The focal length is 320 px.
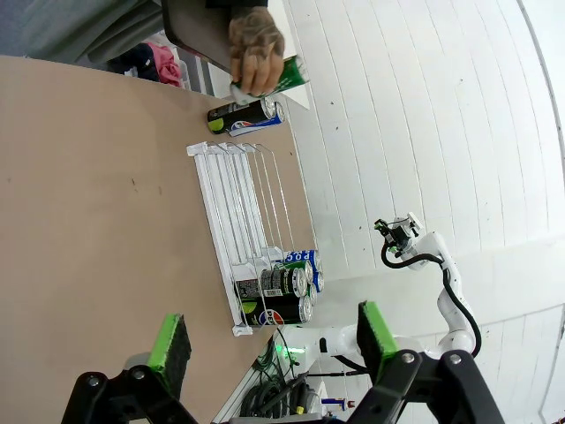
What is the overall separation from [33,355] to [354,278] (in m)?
2.114

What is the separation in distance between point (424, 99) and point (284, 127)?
1298mm

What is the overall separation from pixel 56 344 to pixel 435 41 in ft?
7.969

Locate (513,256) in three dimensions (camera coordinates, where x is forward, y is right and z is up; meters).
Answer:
(1.813, 1.638, -0.291)

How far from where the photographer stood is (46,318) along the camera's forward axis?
0.259 m

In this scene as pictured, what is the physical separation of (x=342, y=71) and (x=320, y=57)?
0.180 meters

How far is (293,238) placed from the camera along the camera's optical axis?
1029 mm

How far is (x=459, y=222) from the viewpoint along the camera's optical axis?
1.927 m

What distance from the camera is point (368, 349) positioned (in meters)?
0.117

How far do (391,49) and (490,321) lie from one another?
81.52 inches

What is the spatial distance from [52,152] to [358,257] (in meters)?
2.066

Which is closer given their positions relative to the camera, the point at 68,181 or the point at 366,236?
the point at 68,181

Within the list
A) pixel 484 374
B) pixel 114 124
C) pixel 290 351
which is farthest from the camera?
pixel 484 374

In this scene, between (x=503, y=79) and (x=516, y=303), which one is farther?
(x=516, y=303)

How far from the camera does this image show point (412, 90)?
1916 mm

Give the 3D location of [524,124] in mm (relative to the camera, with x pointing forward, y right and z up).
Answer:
(1702, 1710, 637)

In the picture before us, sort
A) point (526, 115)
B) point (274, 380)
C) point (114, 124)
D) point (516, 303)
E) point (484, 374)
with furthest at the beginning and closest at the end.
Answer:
point (484, 374) > point (516, 303) > point (526, 115) > point (274, 380) > point (114, 124)

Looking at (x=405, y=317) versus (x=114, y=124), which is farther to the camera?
(x=405, y=317)

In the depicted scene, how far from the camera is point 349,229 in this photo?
7.097 ft

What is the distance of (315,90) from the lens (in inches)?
81.55

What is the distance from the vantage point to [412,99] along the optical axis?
192.7cm

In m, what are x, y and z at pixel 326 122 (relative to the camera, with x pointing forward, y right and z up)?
(2.099, 0.312, 0.632)

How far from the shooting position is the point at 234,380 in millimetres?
570
